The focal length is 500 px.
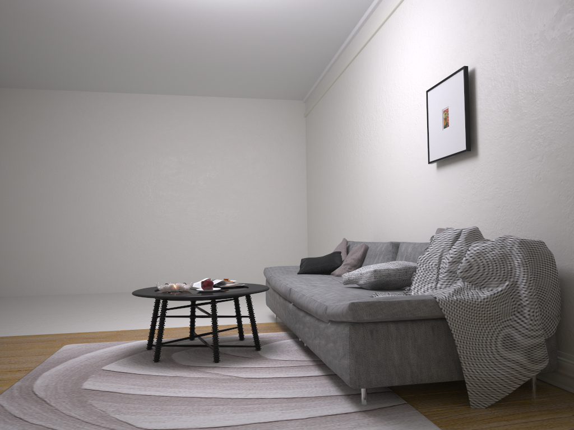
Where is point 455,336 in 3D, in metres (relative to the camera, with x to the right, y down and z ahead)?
(0.68, 0.55, 2.26)

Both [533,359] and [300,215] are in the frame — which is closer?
[533,359]

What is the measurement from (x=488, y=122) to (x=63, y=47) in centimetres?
534

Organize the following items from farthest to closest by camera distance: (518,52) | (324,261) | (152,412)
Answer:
(324,261) → (518,52) → (152,412)

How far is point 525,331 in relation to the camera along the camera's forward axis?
226 cm

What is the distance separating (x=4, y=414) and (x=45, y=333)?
7.59 ft

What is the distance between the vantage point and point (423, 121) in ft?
13.4

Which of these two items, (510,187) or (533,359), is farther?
(510,187)

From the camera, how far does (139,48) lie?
6225 millimetres

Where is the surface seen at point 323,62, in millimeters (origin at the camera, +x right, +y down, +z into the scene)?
(223, -2103, 6836)

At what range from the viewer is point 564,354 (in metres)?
2.50

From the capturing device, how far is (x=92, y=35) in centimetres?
580

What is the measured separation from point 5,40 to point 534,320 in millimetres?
6397

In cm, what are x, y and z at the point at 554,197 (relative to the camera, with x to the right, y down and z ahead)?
(128, -9, 257)

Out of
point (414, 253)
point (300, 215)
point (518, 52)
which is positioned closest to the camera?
point (518, 52)

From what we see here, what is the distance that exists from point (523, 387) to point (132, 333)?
309 cm

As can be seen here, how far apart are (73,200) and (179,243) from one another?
1.75 metres

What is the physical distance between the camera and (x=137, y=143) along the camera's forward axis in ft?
26.4

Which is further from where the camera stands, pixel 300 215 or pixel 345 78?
pixel 300 215

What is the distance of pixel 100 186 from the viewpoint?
25.9 feet

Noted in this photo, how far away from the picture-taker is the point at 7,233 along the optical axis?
7.59 metres

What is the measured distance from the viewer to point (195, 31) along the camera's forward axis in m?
5.74

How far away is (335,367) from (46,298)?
20.1ft
